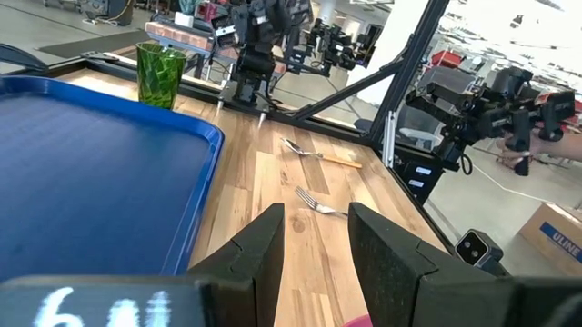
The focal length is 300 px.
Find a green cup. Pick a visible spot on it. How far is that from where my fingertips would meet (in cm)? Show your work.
Where the fingertips would meet: pixel (320, 217), depth ≈ 11.0 cm
Green cup: pixel (160, 60), depth ≈ 52.8 cm
Forward = object depth − fingertip depth = 52.8 − 11.0 = 41.8 cm
Right of the fingertips ≈ -25.0 cm
Down from the fingertips ≈ -21.1 cm
Distance = √(forward² + right² + down²) = √(41.8² + (-25.0)² + (-21.1)²) = 53.1 cm
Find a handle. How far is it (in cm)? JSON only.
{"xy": [330, 158], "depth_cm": 64.4}
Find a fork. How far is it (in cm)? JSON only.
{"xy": [316, 205], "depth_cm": 45.6}
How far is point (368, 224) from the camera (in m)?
0.086
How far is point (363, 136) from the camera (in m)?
0.814
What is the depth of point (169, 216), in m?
0.339
